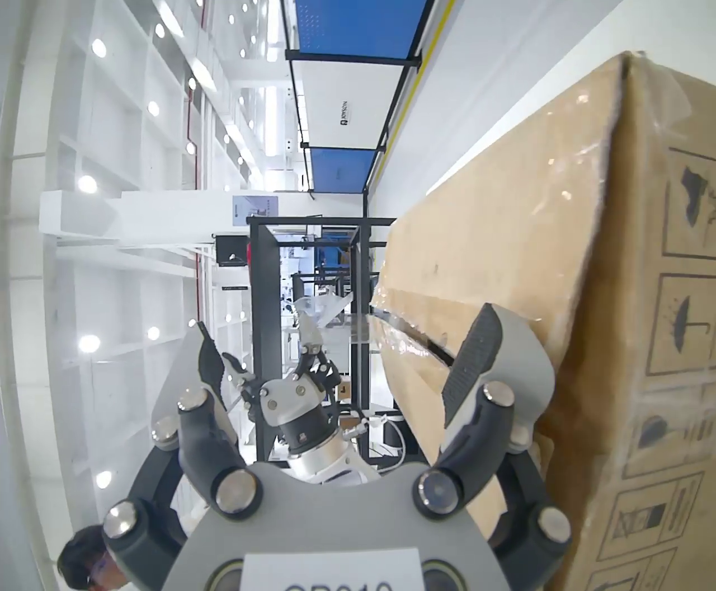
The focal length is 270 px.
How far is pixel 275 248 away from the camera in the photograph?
0.995m

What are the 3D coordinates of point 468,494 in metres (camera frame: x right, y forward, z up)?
(0.025, 0.058, -0.045)

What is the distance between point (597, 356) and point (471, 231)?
9.1cm

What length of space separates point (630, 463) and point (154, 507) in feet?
0.463

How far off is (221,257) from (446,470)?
3642 millimetres

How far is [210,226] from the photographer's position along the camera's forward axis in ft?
10.841

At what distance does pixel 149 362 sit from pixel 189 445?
4.943 meters

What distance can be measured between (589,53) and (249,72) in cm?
608.6

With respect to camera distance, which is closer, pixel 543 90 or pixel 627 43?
pixel 627 43

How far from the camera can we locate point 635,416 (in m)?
0.080

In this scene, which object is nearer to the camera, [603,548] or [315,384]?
[603,548]

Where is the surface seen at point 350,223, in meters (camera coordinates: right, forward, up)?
(-0.010, 0.786, 0.190)

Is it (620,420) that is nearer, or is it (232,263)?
(620,420)

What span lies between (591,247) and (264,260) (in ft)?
2.836

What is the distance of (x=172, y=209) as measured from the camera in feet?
10.806

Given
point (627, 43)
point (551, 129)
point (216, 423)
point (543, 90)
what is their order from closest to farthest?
point (216, 423) → point (551, 129) → point (627, 43) → point (543, 90)

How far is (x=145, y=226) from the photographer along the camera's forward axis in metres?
3.287

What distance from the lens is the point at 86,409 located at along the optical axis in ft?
9.594

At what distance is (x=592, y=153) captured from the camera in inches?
3.30

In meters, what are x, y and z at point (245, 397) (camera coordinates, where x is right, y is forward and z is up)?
(-0.132, 0.330, -0.131)

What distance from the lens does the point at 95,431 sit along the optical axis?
299.4cm

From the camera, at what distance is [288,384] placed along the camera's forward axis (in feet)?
1.049

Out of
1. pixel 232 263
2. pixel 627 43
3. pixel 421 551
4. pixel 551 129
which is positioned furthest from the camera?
pixel 232 263
